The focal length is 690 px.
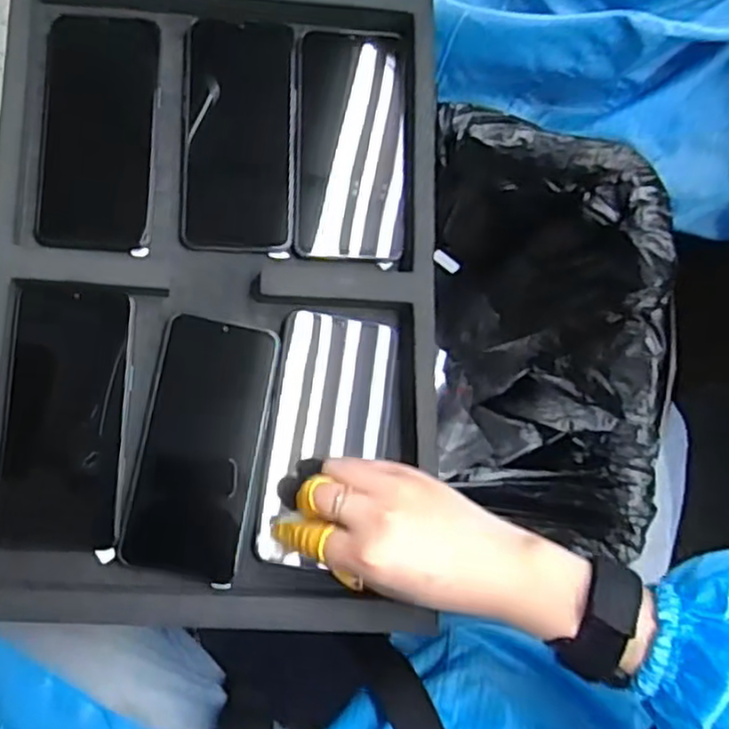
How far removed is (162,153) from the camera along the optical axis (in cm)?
45.3

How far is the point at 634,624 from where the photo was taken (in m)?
0.36

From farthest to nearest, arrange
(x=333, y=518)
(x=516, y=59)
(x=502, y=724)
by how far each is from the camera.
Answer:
1. (x=516, y=59)
2. (x=502, y=724)
3. (x=333, y=518)

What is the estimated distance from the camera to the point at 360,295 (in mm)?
462

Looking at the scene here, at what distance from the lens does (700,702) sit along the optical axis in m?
0.34

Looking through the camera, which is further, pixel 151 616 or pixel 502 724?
pixel 502 724

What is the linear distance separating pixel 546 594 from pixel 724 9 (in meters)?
0.39

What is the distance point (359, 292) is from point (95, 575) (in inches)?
9.67

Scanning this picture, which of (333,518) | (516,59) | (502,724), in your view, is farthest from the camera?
(516,59)

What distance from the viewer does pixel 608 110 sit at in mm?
585

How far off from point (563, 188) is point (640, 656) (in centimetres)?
35.6

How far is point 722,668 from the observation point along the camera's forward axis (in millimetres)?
339

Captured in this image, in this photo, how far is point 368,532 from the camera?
0.37 meters

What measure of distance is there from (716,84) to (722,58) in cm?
1.9

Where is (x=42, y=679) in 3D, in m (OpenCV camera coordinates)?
(-0.220, 0.213, 0.441)

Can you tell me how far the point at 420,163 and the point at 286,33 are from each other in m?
0.14

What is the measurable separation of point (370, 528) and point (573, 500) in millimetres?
234

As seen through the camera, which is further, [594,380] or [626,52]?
[594,380]

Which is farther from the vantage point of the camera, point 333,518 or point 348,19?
point 348,19

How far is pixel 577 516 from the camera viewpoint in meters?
0.54

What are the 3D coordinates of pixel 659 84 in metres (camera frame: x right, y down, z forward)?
(0.211, -0.212, 0.571)

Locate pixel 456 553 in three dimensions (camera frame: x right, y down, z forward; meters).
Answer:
(0.042, 0.097, 0.382)

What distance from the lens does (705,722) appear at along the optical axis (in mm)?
342
